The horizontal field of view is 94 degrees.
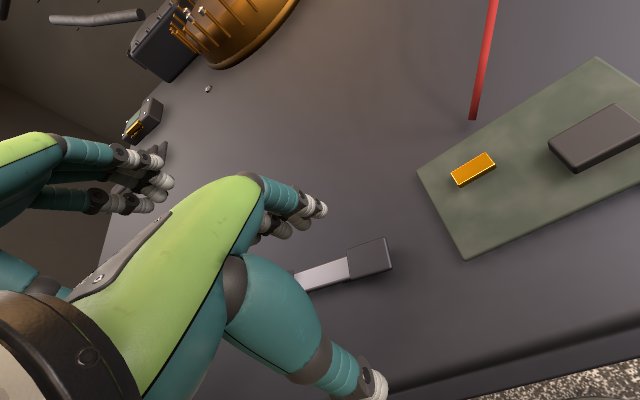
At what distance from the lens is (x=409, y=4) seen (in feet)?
1.890

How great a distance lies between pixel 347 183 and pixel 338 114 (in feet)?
0.524

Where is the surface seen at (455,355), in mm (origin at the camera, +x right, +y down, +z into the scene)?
(137, 158, 301)

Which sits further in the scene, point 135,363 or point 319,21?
point 319,21

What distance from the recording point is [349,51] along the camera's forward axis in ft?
2.058

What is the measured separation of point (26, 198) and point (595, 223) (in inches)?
17.76

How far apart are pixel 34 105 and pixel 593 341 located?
288.5cm

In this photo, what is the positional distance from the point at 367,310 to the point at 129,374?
0.344 metres

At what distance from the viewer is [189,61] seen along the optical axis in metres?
1.238

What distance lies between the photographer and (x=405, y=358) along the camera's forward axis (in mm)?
326

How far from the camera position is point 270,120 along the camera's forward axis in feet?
2.286

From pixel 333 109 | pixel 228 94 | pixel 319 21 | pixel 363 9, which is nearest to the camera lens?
pixel 333 109

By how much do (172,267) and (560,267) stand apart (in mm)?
339

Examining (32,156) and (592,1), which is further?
(592,1)

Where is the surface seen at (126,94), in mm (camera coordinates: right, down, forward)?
(-1375, -749, 2110)

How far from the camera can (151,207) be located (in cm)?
26.9

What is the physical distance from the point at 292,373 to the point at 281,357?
0.039 feet

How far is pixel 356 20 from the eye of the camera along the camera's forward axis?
2.168 feet

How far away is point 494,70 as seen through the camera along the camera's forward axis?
410 mm

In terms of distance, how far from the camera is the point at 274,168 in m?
0.610

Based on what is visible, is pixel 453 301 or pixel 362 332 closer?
pixel 453 301

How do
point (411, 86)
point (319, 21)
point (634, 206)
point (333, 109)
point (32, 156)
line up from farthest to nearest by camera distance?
point (319, 21), point (333, 109), point (411, 86), point (634, 206), point (32, 156)

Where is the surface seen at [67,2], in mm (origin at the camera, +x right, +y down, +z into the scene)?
(-1402, -1096, 1649)
